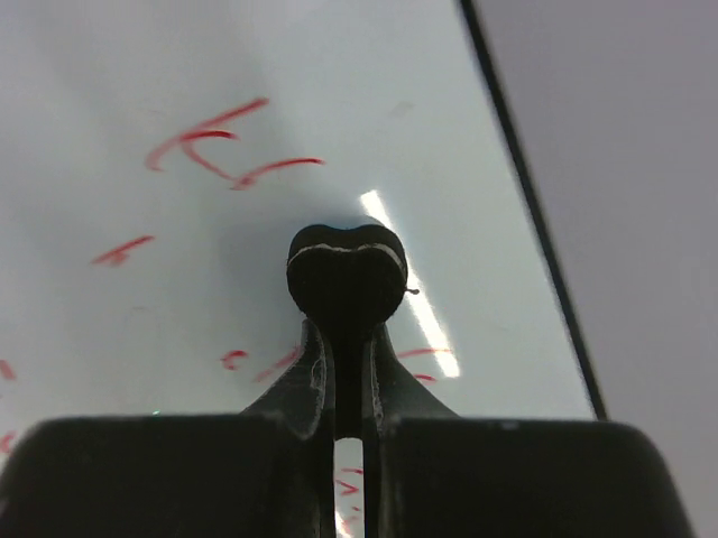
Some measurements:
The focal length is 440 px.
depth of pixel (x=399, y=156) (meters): 0.150
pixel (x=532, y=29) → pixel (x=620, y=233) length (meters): 0.090
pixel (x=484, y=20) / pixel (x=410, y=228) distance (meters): 0.074
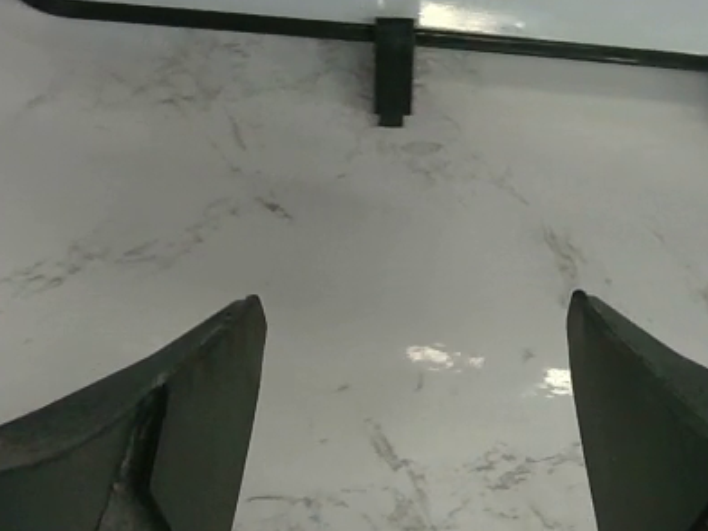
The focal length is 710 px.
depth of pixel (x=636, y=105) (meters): 0.265
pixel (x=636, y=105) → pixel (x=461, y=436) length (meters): 0.143
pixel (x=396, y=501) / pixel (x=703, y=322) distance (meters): 0.128
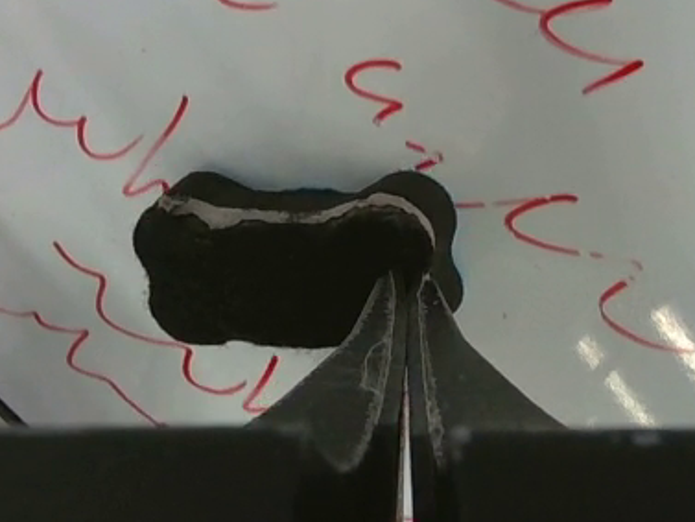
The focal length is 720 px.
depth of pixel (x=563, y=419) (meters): 0.171
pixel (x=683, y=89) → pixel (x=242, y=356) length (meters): 0.132
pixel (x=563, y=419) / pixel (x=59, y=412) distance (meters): 0.165
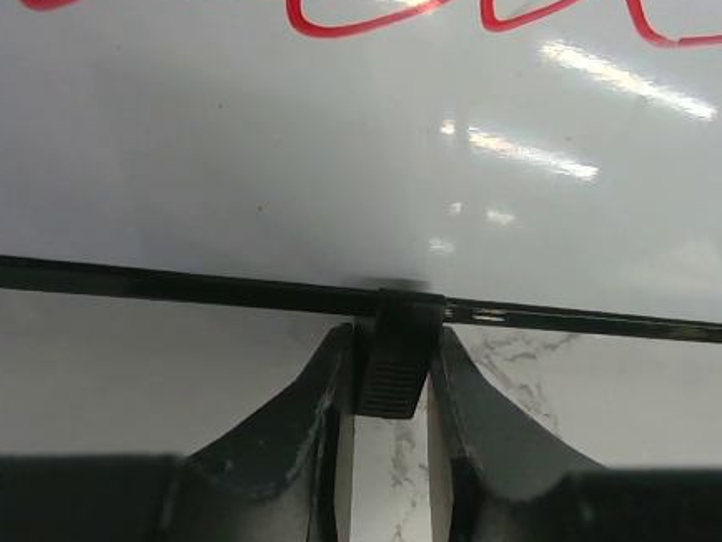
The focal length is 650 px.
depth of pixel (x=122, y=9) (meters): 0.134
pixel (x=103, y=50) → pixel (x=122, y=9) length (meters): 0.009
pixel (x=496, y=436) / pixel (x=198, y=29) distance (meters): 0.104
